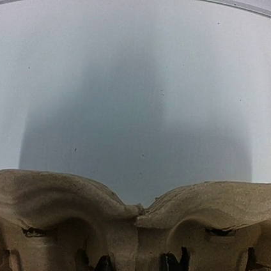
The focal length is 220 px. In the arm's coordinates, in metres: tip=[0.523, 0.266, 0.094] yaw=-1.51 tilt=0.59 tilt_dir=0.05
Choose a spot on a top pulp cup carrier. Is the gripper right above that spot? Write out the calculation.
Top pulp cup carrier: pixel (131, 237)
Spot straight below the gripper: (137, 265)
Error right in the image ≈ -0.003 m
Error up in the image ≈ 0.018 m
Image right, in the arm's axes = (cos(yaw), sin(yaw)) = (cos(-1.51), sin(-1.51)) = (0.061, -0.998)
Image up, in the arm's axes = (-sin(yaw), cos(yaw)) = (0.998, 0.061)
Move = error right × image right + error up × image up = -0.003 × (0.061, -0.998) + 0.018 × (0.998, 0.061) = (0.018, 0.004) m
Target = tip + move = (0.523, 0.266) + (0.018, 0.004) = (0.541, 0.270) m
Length of the move = √(0.018² + 0.004²) = 0.018 m
Lined up (within 0.02 m)? 0.018 < 0.02, so yes
